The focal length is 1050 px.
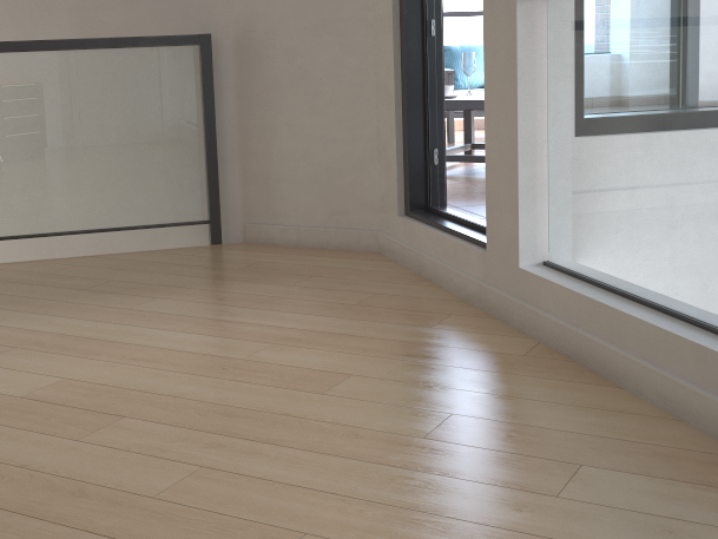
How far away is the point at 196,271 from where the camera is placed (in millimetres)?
4403

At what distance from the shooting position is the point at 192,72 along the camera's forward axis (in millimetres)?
4831

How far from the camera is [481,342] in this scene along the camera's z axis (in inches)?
128

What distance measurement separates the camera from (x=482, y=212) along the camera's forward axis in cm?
507

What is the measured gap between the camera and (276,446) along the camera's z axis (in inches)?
97.0

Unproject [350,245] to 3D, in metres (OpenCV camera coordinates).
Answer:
(-0.04, -0.11, 4.76)

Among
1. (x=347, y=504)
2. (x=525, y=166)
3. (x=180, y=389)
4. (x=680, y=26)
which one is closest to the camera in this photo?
(x=347, y=504)

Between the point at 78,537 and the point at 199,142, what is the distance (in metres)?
3.24

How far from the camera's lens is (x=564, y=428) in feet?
8.31

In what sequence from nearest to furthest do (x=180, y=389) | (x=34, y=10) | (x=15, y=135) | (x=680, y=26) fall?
(x=680, y=26) < (x=180, y=389) < (x=15, y=135) < (x=34, y=10)

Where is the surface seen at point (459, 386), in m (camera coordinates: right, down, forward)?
(0.27, 0.31, 2.86)

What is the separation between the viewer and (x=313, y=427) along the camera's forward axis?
101 inches

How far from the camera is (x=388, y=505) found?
2143mm

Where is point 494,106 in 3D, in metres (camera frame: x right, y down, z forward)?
(0.44, -0.53, 3.42)

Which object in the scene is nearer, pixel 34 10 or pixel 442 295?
pixel 442 295

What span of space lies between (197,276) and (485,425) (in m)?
2.03

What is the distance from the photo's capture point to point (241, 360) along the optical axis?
3.14 metres

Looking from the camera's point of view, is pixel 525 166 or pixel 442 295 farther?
pixel 442 295

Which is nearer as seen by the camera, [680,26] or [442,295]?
[680,26]

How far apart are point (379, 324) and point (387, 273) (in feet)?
2.62

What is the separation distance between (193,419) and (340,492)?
1.94 ft

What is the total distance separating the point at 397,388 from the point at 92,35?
125 inches

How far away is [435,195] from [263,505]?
2440 millimetres
